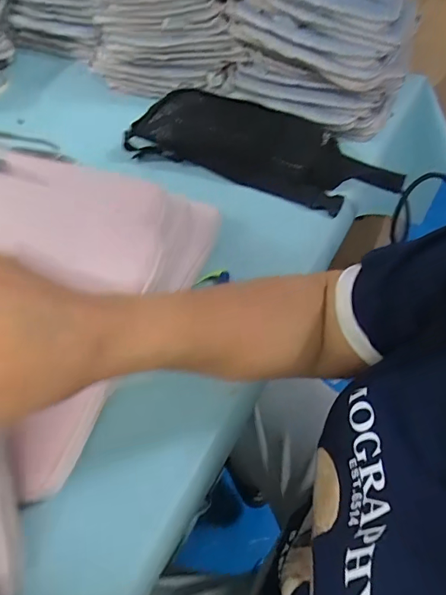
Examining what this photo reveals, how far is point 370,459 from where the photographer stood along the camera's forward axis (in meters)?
0.26

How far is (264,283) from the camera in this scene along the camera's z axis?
338mm

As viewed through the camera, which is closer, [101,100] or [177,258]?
[177,258]

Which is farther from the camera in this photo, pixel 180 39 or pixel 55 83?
pixel 55 83

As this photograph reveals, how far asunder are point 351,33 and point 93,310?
62.4 cm

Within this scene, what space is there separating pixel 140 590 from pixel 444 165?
0.83 meters

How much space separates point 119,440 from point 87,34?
0.76m

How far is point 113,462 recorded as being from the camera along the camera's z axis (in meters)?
0.35

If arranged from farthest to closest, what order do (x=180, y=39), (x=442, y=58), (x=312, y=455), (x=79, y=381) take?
(x=442, y=58)
(x=180, y=39)
(x=312, y=455)
(x=79, y=381)

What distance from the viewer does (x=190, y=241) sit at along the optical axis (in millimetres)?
491

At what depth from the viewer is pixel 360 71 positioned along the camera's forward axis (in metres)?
0.60

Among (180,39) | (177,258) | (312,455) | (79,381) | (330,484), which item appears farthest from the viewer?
(180,39)

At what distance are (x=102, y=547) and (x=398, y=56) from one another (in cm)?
70.6

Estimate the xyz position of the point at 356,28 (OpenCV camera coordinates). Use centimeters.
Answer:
(19.0, -38.2, 65.6)

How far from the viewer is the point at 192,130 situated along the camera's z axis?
0.62 meters

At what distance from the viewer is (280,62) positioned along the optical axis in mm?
653

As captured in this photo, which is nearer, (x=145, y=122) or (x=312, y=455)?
(x=312, y=455)

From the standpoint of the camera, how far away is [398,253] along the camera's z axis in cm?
30.9

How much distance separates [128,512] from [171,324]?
7.59 inches

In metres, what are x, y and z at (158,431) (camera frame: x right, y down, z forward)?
(-0.052, 0.108, 0.371)

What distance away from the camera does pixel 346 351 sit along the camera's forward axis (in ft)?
1.14

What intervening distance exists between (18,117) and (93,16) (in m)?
0.22

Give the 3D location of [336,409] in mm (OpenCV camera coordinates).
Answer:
(78, 77, 317)
